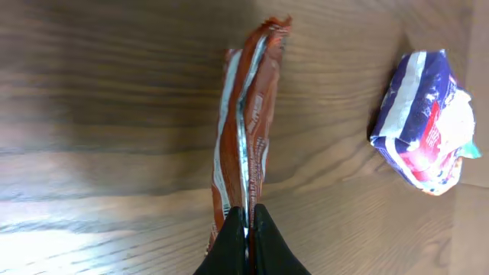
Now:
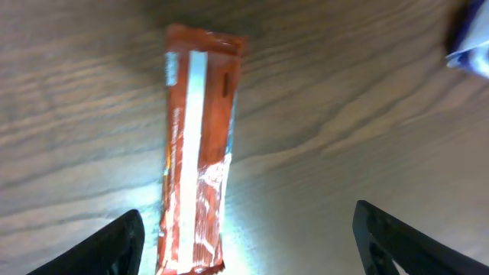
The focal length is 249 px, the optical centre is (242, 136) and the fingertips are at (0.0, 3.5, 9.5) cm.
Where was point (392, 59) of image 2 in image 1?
[343, 129]
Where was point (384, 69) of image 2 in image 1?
[339, 135]
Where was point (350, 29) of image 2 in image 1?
[326, 98]
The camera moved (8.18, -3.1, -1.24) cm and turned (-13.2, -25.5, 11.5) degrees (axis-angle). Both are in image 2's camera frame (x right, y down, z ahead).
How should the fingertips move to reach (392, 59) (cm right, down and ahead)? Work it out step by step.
Match in image 1: (343, 129)
Lens distortion: small
Without the rotation = (343, 129) rotated by (13.2, 25.5, -11.5) degrees = (513, 11)
Shift in x = 513 - 392 = 121 px
Pixels from centre = 513 - 242 = 271 px
Depth = (focal length * move right - pixels from centre * move ahead) / shift = (249 * 8.18 - 271 * (-1.24)) / 121 = (2036.82 - (-336.04)) / 121 = 2372.86 / 121 = 19.6 cm
Right of the camera = (x - centre x) * depth / focal length = (392 - 242) * 19.6 / 249 = 11.8 cm
Down from the camera = (y - centre y) * depth / focal length = (59 - 136) * 19.6 / 249 = -6.1 cm
Offset = (right, down, depth) - fingertips = (11.8, -6.1, 19.6) - (0.0, 3.5, 9.5) = (11.8, -9.6, 10.1) cm
Is that point where the fingertips would close? no
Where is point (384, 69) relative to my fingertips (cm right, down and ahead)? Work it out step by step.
Match in image 1: (339, 135)
Lens distortion: small
Without the rotation = (339, 135) rotated by (13.2, 25.5, -11.5) degrees = (506, 22)
Shift in x = 506 - 384 = 122 px
Pixels from centre = 506 - 242 = 264 px
Depth = (focal length * move right - pixels from centre * move ahead) / shift = (249 * 8.18 - 264 * (-1.24)) / 122 = (2036.82 - (-327.36)) / 122 = 2364.18 / 122 = 19.4 cm
Right of the camera = (x - centre x) * depth / focal length = (384 - 242) * 19.4 / 249 = 11.1 cm
Down from the camera = (y - centre y) * depth / focal length = (69 - 136) * 19.4 / 249 = -5.2 cm
Offset = (right, down, depth) - fingertips = (11.1, -5.2, 19.4) - (0.0, 3.5, 9.5) = (11.1, -8.7, 9.9) cm
Is that point where the fingertips would close? no
